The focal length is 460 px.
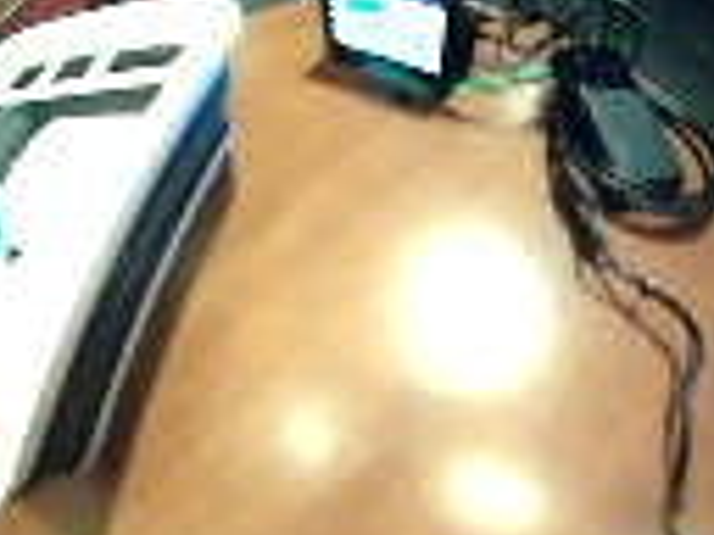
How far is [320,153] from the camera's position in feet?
1.195

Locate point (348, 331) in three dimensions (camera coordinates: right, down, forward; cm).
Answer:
(-0.5, 4.1, 28.8)

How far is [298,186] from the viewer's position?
0.349 meters

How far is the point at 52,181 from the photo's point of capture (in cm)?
32.2

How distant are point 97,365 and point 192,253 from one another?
12.1cm

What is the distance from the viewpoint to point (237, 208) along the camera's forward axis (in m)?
0.344

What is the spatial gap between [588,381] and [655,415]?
5.4 cm

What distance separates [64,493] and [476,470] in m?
0.274

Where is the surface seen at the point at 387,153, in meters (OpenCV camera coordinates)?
(0.025, -0.091, 0.358)

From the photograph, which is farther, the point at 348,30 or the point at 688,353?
the point at 348,30

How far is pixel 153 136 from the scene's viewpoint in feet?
0.731

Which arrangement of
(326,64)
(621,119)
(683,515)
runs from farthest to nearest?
(326,64) > (621,119) > (683,515)

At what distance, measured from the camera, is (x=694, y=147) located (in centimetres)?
33.5

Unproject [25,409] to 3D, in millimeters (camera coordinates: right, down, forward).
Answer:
(-142, 59, 154)

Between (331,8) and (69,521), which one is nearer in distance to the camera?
(69,521)

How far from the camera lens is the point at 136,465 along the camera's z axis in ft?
0.833

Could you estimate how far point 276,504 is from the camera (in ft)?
0.785

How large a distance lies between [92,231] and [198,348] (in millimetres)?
123

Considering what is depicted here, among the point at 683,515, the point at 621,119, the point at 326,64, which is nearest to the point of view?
the point at 683,515

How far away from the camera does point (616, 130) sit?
1.002 ft

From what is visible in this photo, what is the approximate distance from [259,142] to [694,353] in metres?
0.368

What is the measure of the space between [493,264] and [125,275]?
234 mm

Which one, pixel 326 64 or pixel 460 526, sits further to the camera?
pixel 326 64
